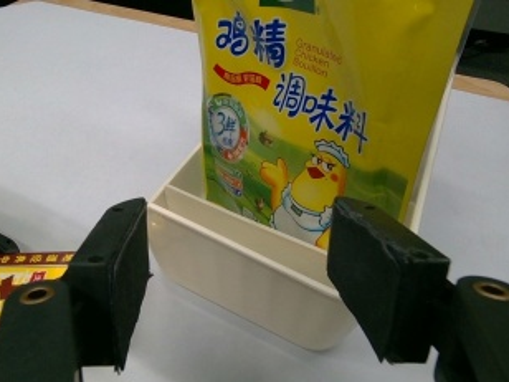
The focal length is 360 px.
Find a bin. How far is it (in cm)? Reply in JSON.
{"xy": [247, 267], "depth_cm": 17.1}
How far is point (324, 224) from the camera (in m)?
0.187
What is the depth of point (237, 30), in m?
0.185
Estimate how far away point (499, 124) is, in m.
0.349
